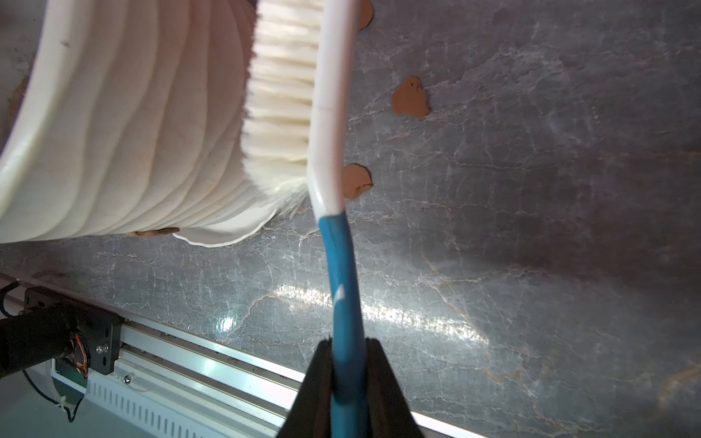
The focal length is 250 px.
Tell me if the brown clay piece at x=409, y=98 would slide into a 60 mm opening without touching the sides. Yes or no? Yes
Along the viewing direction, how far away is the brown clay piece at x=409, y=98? The range from the camera to the brown clay piece at x=409, y=98 is 207 mm.
